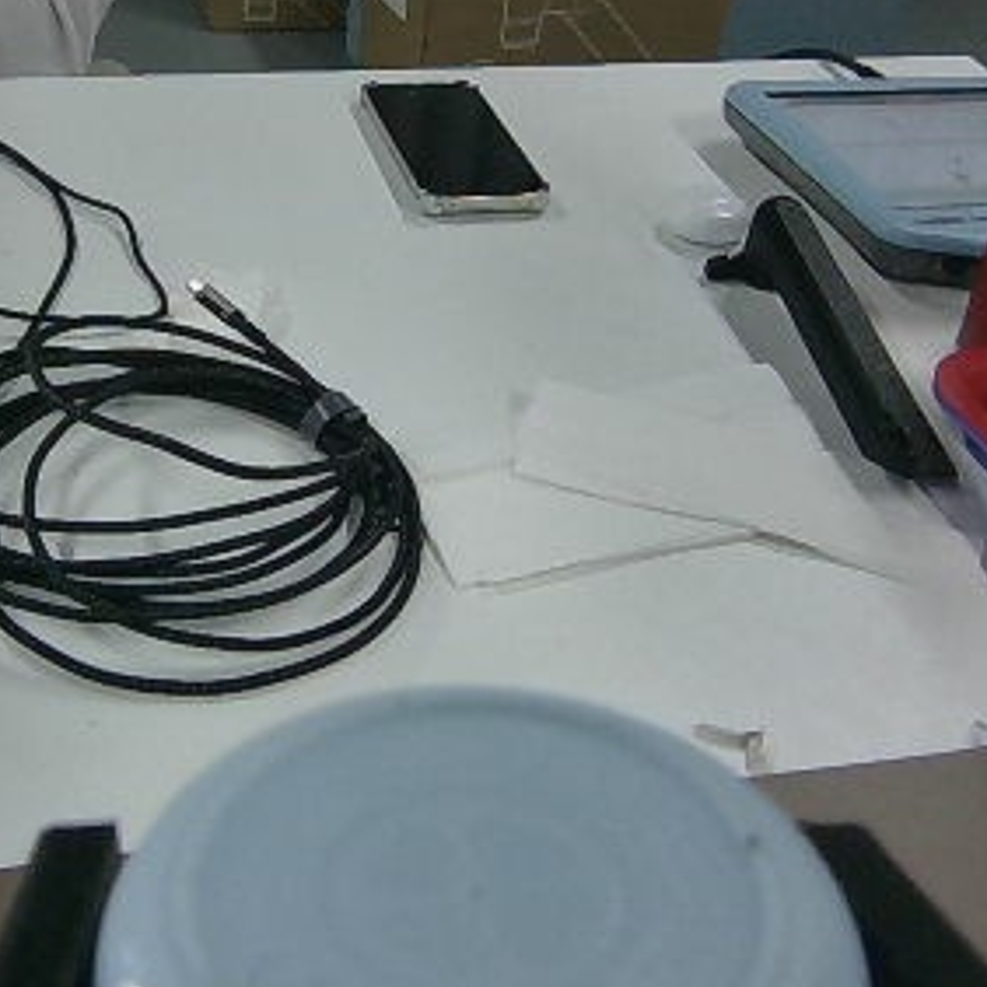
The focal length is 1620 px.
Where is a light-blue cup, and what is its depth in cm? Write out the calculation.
Position in the image: (446, 918)
Edge pixels: (106, 922), (852, 922)
Apparent size = 852 - 106 = 746 px
Physical size ≈ 5.4 cm
Distance = focal length · physical size / apparent size = 1620 · 5.4 / 746 = 11.7 cm
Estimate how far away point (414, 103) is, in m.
1.025
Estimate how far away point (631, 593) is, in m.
0.664
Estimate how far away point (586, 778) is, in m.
0.128
